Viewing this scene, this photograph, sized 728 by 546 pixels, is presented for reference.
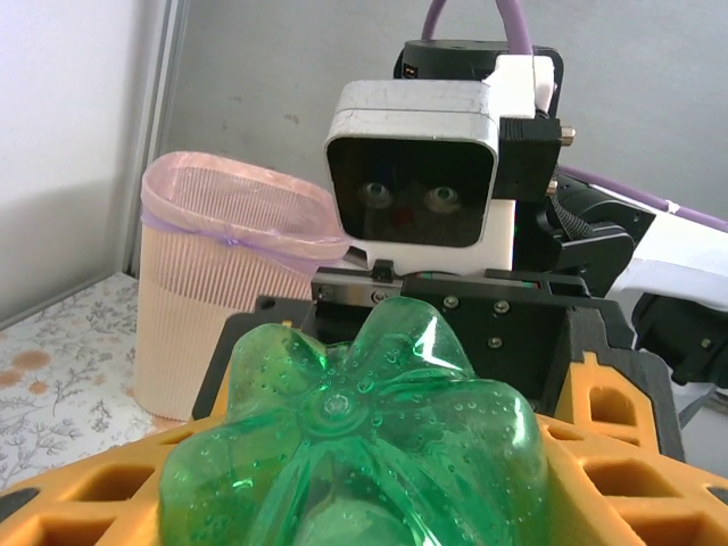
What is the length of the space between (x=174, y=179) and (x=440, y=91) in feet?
1.876

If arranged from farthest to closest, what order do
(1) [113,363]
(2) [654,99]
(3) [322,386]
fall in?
(2) [654,99]
(1) [113,363]
(3) [322,386]

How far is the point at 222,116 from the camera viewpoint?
2.648 feet

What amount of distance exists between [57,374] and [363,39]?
0.669 metres

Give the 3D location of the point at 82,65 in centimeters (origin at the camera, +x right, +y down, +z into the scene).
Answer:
(-41.0, -30.8, 65.6)

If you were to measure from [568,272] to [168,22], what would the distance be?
0.759 metres

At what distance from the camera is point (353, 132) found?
10.4 cm

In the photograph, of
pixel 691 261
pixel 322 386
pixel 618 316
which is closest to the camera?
pixel 322 386

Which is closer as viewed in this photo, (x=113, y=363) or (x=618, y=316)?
(x=618, y=316)

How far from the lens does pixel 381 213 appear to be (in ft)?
0.409

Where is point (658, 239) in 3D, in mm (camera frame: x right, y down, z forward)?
(180, -20, 267)

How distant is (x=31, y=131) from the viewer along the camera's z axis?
0.619 meters

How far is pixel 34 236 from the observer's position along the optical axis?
2.267ft

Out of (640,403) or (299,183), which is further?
(299,183)

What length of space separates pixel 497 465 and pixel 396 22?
77.5 cm

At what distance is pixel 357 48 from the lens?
2.389 ft

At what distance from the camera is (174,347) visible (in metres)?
0.527

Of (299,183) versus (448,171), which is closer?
(448,171)

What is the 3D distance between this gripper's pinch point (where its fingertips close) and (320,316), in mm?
77

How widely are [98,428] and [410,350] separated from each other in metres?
0.596

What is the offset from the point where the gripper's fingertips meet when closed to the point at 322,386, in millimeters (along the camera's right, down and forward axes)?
(-7, -18, -26)

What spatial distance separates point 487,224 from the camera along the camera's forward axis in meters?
0.140

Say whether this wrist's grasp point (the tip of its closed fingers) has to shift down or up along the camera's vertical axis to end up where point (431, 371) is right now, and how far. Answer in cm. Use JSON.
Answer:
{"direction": "up", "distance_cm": 2.0}

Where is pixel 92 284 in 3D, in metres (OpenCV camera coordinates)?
(-0.473, 0.021, 0.789)

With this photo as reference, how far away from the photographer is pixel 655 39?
25.63 inches

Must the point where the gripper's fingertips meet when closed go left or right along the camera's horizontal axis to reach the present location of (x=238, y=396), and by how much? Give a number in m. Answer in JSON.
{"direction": "left", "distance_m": 0.022}

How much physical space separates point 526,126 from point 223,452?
95 mm
